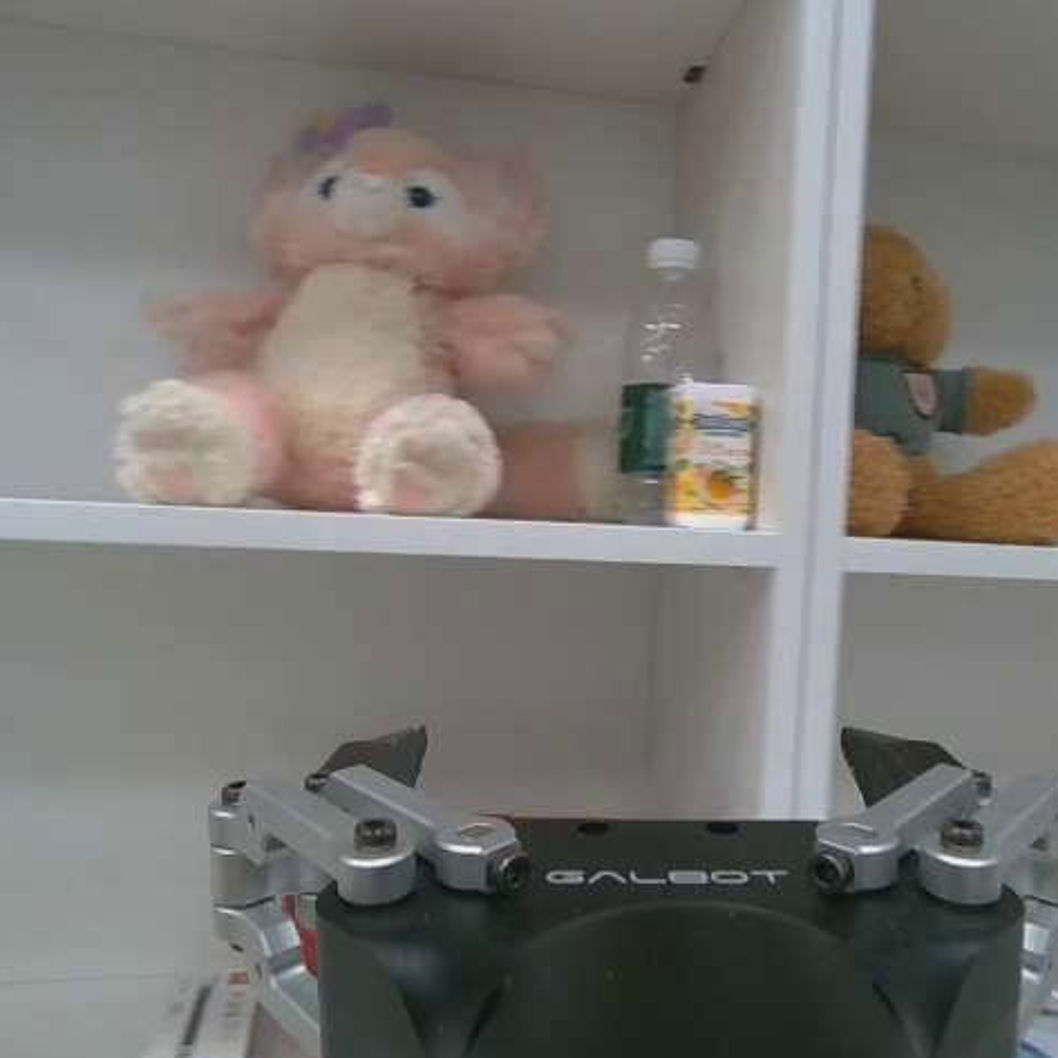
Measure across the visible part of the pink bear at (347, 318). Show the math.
Actual size ~ 24.3 cm
Edge pixels: (158, 310), (563, 328)
Apparent size = sqrt((563 - 158)**2 + (328 - 310)**2) = 405 px
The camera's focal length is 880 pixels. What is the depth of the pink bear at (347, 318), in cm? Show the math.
Depth = focal length * actual size / apparent size = 880 * 24.3 / 405 = 52.8 cm
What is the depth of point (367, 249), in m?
0.528
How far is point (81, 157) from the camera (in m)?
0.601
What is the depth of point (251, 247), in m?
0.623
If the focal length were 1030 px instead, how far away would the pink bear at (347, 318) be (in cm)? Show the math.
Depth = focal length * actual size / apparent size = 1030 * 24.3 / 405 = 61.8 cm
